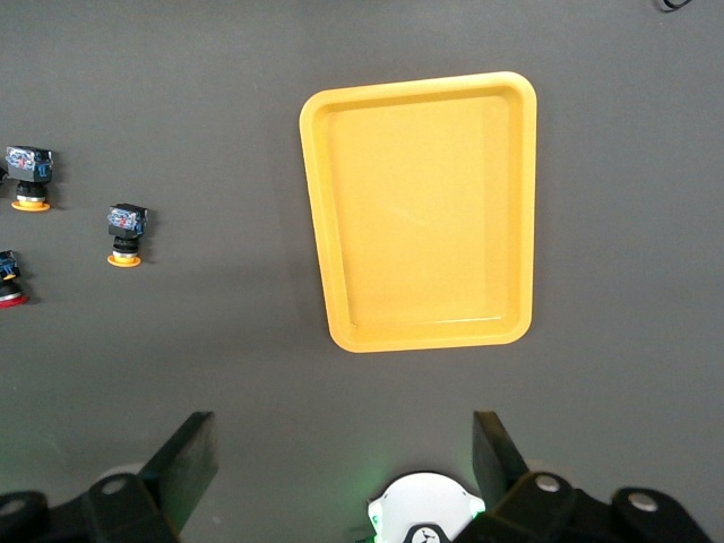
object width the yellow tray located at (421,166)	265 mm
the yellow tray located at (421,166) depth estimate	534 mm
